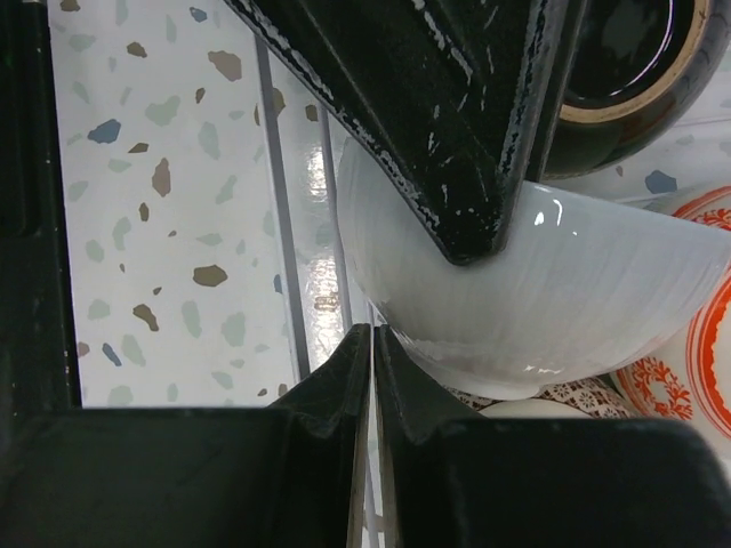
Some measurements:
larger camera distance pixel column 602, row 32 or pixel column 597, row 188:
pixel column 597, row 188
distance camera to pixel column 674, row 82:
0.131 m
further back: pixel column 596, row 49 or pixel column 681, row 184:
pixel column 681, row 184
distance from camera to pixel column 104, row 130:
0.256 m
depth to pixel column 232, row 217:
0.249 m
